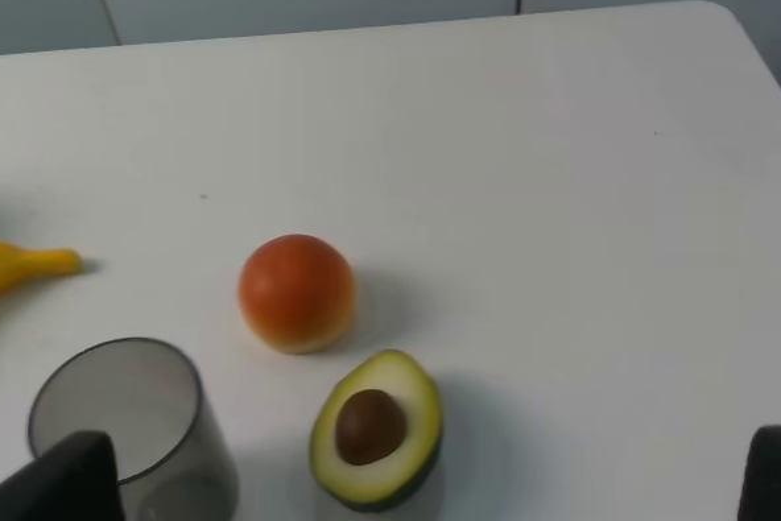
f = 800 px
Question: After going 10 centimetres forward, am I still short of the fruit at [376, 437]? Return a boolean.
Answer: true

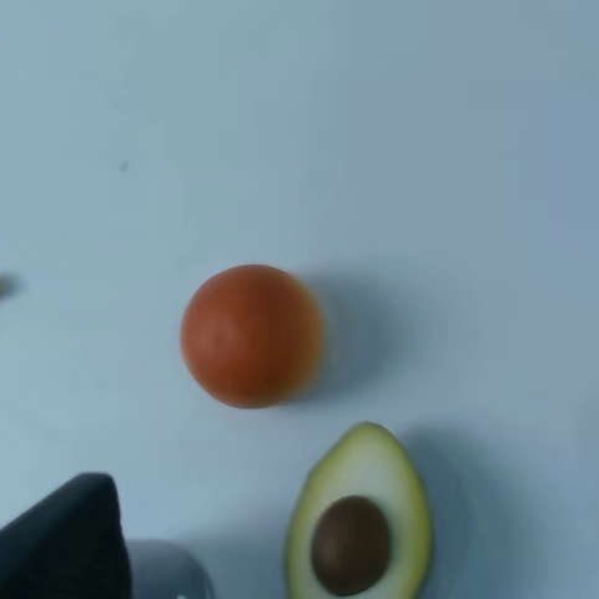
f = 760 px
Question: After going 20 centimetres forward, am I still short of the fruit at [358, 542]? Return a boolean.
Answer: false

